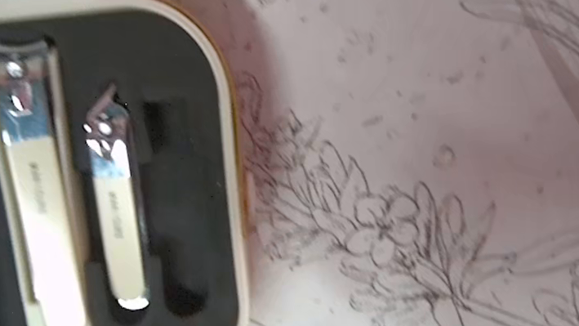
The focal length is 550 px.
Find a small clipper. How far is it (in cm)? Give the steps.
Pixel: (110, 145)
Endpoints: (104, 93), (128, 310)
Size in the image = √((128 − 104)² + (310 − 93)²) = 218 px
Actual size ≈ 5.8 cm
Depth = focal length × actual size / size in the image = 550 × 5.8 / 218 = 14.6 cm
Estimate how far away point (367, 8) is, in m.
0.16
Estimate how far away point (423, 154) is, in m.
0.16
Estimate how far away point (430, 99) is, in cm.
16.3
